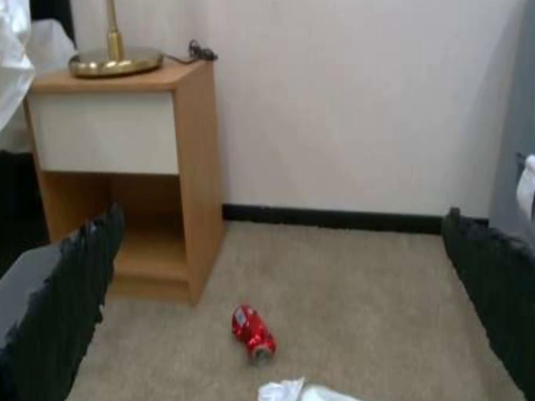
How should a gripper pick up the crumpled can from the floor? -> Close the jaws gently around the middle of its body, since its thin metal is easily crushed further.
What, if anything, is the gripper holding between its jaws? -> The gripper isn't holding anything, as its dark jaws are wide open.
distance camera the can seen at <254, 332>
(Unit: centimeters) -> Measured from the camera, the can seen at <254, 332> is 86.9 cm away.
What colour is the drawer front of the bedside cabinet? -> The drawer front is white or cream.
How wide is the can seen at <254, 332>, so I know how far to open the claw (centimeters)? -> A gripper closing on the can seen at <254, 332> needs an opening of about 7.4 cm.
